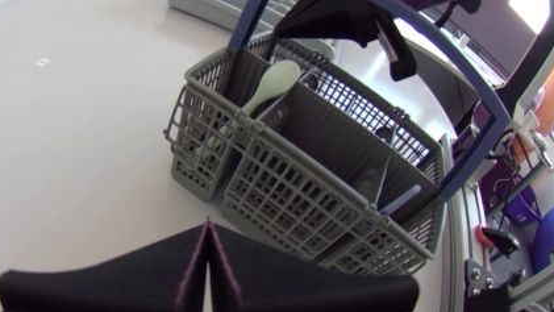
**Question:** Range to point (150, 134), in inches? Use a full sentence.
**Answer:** Point (150, 134) has a depth from the camera of 11.7 inches.

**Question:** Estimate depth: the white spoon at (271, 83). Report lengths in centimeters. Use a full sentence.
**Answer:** The depth of the white spoon at (271, 83) is 23.9 centimeters.

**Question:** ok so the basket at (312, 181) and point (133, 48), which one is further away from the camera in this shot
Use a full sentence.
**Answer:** From the camera's viewpoint, the farther of the basket at (312, 181) and point (133, 48) is point (133, 48).

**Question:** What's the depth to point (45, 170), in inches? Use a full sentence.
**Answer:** The camera is separated from point (45, 170) by 8.6 inches.

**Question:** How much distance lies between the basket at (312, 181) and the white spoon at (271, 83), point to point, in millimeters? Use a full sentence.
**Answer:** The straight-line distance between the basket at (312, 181) and the white spoon at (271, 83) is 91 millimeters.

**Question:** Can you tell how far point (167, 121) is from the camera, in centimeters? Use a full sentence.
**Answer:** The estimated depth of point (167, 121) from the camera is 31.7 centimeters.

